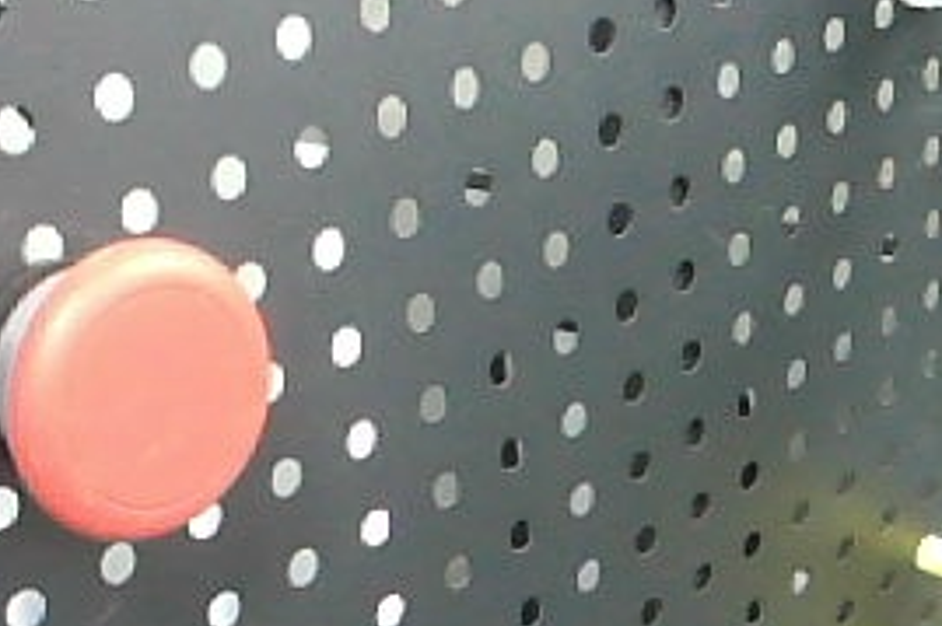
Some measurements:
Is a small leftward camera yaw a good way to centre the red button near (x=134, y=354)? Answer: yes
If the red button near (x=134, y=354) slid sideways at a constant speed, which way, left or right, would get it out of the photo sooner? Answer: left
